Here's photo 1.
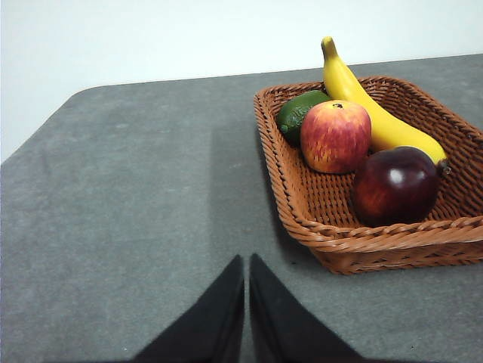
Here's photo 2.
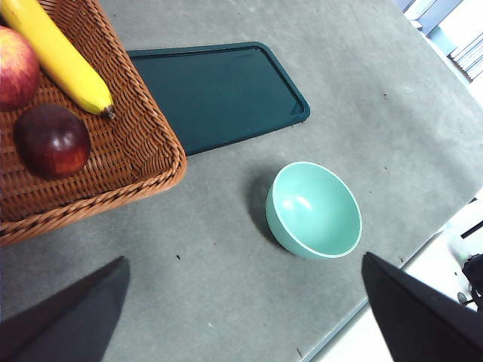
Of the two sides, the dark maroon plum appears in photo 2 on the left.
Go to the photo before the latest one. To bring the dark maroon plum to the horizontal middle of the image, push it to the left.
